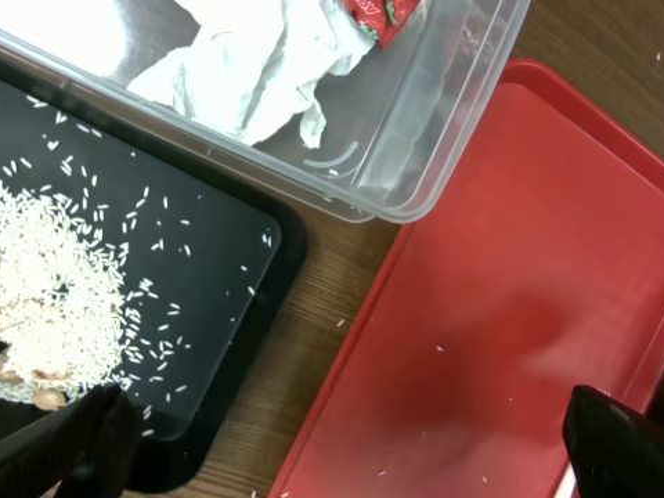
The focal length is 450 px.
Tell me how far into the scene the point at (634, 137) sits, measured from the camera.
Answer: Around 34.5 centimeters.
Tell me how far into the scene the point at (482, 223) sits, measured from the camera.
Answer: Around 33.5 centimeters.
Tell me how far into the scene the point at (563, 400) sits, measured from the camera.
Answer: Around 38.2 centimeters.
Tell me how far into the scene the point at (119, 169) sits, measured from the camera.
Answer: Around 26.6 centimeters.
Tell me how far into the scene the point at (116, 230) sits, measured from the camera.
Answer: Around 27.0 centimeters.
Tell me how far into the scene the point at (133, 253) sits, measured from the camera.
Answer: Around 27.4 centimeters.
